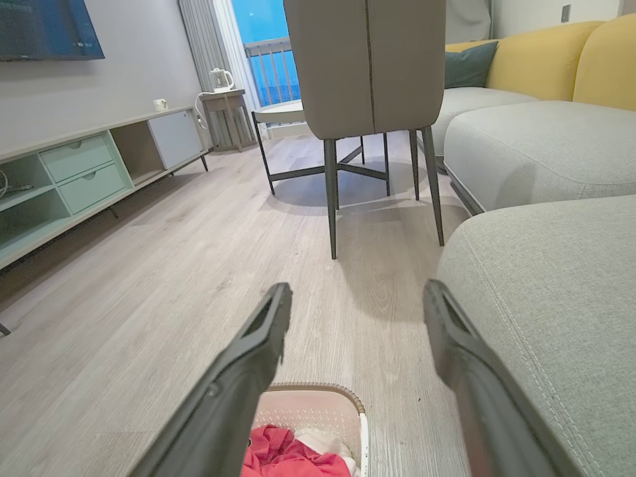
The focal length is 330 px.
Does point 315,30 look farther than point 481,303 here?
Yes

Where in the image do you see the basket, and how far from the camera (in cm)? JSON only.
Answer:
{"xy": [315, 403], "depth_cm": 52.7}

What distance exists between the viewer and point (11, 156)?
143.8 cm

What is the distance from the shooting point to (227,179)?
244.7cm

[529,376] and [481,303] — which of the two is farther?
[481,303]

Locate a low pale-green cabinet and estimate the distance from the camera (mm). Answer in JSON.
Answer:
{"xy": [31, 192], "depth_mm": 1498}

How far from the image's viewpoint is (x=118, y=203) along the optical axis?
239.5cm

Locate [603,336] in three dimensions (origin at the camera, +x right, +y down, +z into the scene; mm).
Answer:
(256, 89, 263)

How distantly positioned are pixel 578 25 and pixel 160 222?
2.41 metres

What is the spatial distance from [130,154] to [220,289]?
1.58m

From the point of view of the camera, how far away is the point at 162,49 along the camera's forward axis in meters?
2.94

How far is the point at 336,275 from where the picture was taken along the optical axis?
105.9 centimetres

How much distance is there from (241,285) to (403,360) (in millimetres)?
618

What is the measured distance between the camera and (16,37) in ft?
5.61

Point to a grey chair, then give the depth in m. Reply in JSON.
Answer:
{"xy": [365, 65], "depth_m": 0.861}

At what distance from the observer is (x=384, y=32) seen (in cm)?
80.9

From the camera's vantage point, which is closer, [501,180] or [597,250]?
[597,250]

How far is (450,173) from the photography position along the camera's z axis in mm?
1483

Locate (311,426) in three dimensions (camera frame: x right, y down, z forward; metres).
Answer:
(-0.011, 0.312, 0.545)

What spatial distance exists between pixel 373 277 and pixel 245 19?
3.42 metres
